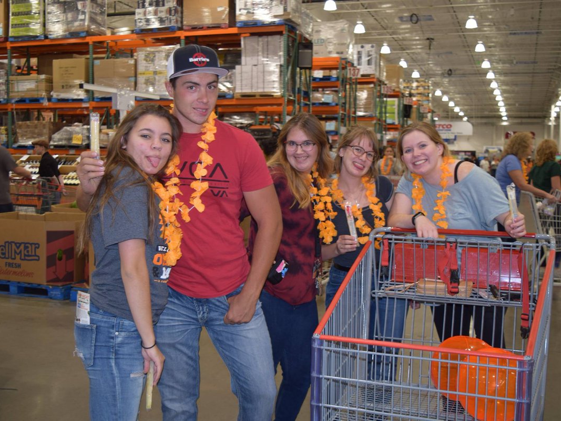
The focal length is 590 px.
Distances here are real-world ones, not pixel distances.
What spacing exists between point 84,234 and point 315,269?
1.13m

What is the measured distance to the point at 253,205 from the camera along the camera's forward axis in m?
2.24

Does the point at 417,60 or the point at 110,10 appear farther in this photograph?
the point at 417,60

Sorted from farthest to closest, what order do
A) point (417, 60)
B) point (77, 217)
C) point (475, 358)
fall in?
point (417, 60) > point (77, 217) > point (475, 358)

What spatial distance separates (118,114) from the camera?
8988mm

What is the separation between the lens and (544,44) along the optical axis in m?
19.8

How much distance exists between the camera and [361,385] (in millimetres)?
2098

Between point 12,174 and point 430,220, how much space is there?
8832mm

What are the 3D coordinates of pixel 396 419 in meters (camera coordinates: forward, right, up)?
(1.88, 0.37, -0.67)

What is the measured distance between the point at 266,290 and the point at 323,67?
25.9 feet

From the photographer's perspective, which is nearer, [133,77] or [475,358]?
[475,358]

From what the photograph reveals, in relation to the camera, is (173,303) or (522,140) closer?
(173,303)

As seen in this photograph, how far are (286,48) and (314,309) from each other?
502 centimetres

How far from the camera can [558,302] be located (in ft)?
20.6

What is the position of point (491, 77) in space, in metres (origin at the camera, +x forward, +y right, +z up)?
(22.69, 8.18, 5.17)

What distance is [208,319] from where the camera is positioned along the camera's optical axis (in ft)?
7.16

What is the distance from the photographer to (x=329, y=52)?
33.9 feet

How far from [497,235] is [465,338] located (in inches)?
20.8

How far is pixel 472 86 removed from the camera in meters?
28.9

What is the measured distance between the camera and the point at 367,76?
11.6 meters

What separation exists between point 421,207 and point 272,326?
36.0 inches

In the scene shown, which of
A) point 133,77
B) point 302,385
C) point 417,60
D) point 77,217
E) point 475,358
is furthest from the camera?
point 417,60

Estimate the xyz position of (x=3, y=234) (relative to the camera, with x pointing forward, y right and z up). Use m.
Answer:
(6.06, -2.84, -0.25)
